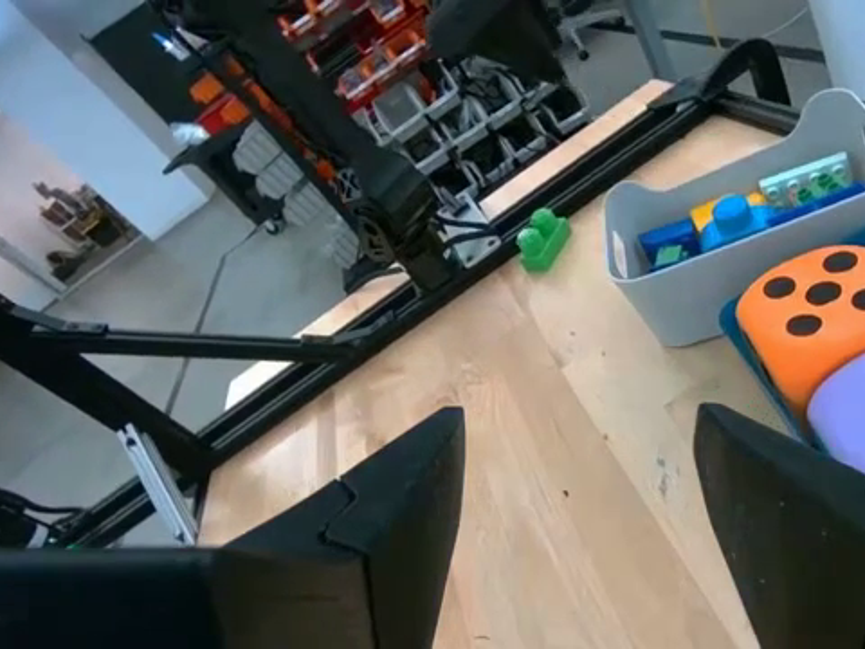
Q: For the slowest grab of the orange die at (837, 303), should the gripper parked at the left or right edge of the picture be used?
A: left
Q: To move the orange die at (837, 303) closer to the middle of the picture, which way would it have to go, left or right?
A: left
